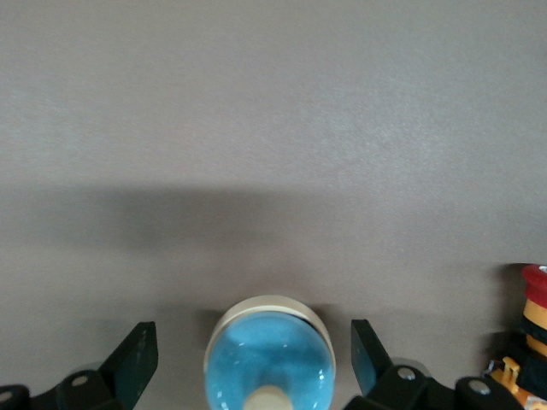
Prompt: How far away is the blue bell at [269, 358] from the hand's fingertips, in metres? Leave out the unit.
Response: 0.034

